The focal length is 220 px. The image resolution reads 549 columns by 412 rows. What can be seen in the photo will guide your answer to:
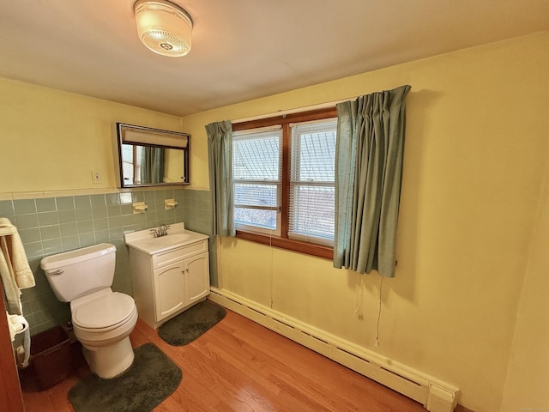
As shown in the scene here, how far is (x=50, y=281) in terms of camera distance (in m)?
1.65

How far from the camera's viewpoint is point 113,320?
5.09ft

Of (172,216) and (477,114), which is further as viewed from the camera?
(172,216)

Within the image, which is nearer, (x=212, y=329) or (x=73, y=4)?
(x=73, y=4)

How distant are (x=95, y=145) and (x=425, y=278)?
285cm

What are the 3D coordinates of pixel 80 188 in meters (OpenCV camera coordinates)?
(-1.71, -0.15, 1.94)

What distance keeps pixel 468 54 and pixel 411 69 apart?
263 millimetres

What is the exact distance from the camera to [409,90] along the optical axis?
1.33m

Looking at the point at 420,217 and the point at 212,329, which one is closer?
the point at 420,217

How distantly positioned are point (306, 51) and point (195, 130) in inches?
67.2

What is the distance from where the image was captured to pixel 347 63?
1371 mm

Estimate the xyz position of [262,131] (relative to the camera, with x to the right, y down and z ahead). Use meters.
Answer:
(-0.11, -0.69, 2.03)

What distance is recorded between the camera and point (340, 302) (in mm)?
1753

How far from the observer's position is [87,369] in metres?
1.68

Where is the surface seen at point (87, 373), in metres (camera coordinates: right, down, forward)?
(-1.39, 1.25, 1.64)

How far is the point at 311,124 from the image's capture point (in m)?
1.77

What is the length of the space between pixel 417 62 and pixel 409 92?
168mm

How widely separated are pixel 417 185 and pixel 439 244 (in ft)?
1.25

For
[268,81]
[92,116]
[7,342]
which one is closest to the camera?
[7,342]

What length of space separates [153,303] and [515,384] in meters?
2.59

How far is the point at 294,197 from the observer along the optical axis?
196cm

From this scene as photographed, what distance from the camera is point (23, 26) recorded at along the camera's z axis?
99cm

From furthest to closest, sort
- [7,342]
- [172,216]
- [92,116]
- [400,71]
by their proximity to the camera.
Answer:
[172,216], [92,116], [400,71], [7,342]
